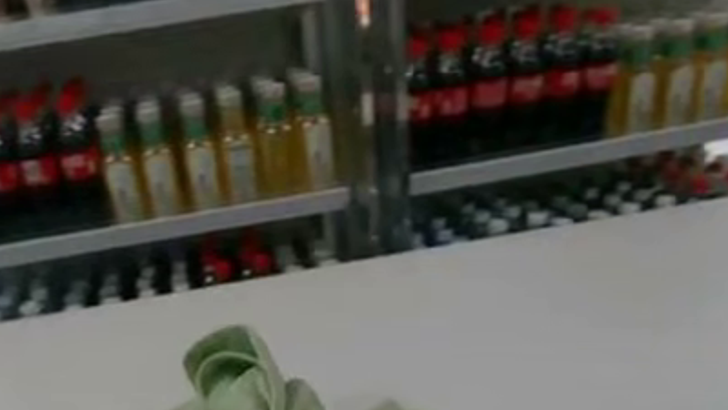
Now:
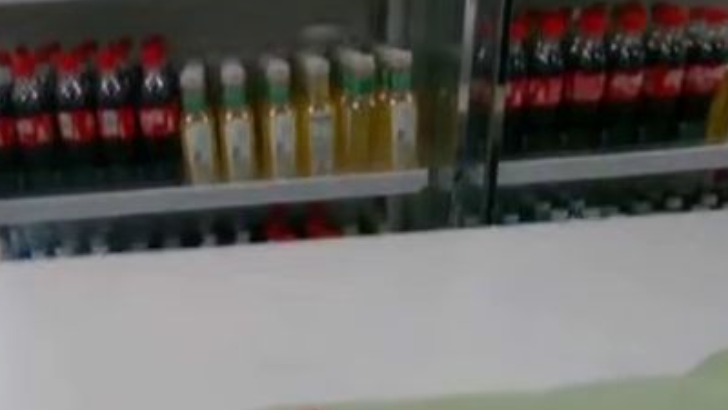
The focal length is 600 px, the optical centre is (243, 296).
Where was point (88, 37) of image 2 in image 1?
[10, 85]
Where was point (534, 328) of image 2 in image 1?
[387, 363]
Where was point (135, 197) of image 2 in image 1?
[66, 240]
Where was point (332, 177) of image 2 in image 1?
[256, 203]
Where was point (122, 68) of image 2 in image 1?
[41, 115]
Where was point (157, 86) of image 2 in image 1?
[74, 131]
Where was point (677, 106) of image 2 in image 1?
[577, 104]
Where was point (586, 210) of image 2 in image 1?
[508, 208]
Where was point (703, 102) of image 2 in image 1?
[600, 99]
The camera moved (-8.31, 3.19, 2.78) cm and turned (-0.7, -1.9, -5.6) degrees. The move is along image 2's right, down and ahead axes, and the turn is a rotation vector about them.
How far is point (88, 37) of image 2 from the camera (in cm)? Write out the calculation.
Same point in image 1: (10, 85)
Lens distortion: small
With the camera's turn undone = (10, 85) rotated by (0.7, 1.9, 5.6) degrees = (53, 59)
Parallax in x = 53 - 88 = -35 px
Pixels from centre = 53 - 243 = -190 px
Depth = (focal length * move right - pixels from centre * move ahead) / parallax = (600 * (-8.31) - (-190) * 2.78) / (-35) = (-4986 - (-528.2)) / (-35) = -4457.8 / (-35) = 127.4 cm
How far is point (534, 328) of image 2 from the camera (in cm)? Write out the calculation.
Same point in image 1: (387, 363)
Lens distortion: small
With the camera's turn undone = (387, 363) rotated by (0.7, 1.9, 5.6) degrees = (401, 371)
Parallax in x = 401 - 534 = -133 px
Pixels from centre = 401 - 243 = 158 px
Depth = (focal length * move right - pixels from centre * move ahead) / parallax = (600 * (-8.31) - 158 * 2.78) / (-133) = (-4986 - 439.24) / (-133) = -5425.24 / (-133) = 40.8 cm
